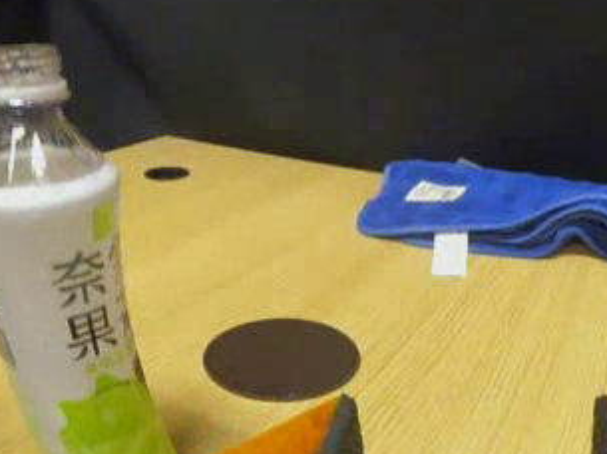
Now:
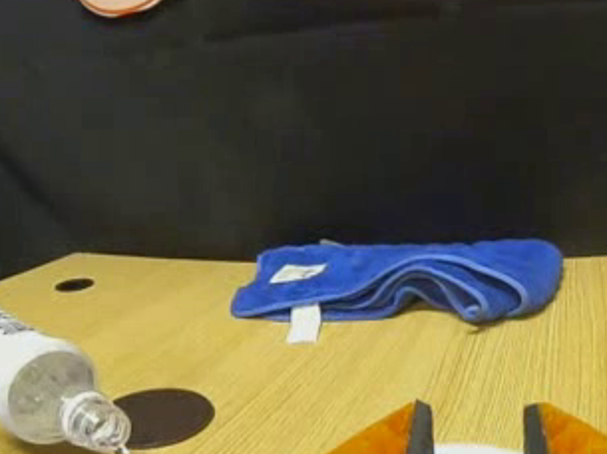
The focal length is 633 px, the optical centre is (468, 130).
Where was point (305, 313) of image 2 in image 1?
[450, 241]
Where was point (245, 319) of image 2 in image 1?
[378, 239]
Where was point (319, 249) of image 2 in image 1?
[457, 169]
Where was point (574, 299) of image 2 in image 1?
out of view
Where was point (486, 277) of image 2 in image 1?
out of view
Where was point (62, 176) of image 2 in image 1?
[168, 54]
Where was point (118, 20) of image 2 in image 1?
out of view
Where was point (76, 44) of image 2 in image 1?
out of view
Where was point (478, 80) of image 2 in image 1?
out of view
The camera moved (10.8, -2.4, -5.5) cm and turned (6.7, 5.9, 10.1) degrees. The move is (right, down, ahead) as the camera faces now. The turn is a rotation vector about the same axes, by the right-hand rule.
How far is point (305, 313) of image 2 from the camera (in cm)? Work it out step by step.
In image 1: (450, 241)
Lens distortion: too large to triangulate
Estimated depth ≈ 57.0 cm
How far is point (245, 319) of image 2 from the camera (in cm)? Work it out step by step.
In image 1: (378, 239)
Lens distortion: too large to triangulate
Estimated depth ≈ 57.2 cm
